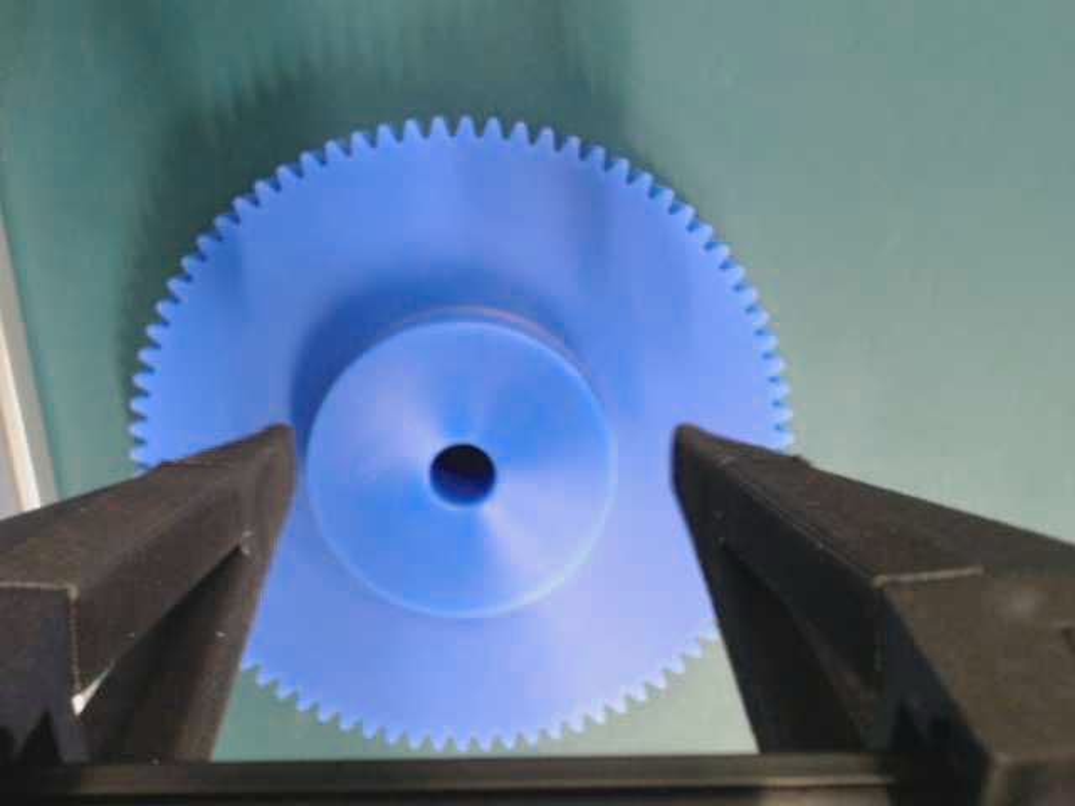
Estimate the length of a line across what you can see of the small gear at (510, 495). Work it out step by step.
True span ≈ 12.2 cm
Opposite edges: (323, 152), (625, 706)
Apparent span = sqrt((625 - 323)^2 + (706 - 152)^2) = 631 px
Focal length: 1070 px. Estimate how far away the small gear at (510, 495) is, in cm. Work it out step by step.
Distance = focal length * true span / apparent span = 1070 * 12.2 / 631 = 20.7 cm
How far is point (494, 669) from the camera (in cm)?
21.0
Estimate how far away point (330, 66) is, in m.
0.201
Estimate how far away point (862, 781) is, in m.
0.087
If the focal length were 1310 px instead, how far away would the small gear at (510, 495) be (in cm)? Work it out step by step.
Distance = focal length * true span / apparent span = 1310 * 12.2 / 631 = 25.3 cm
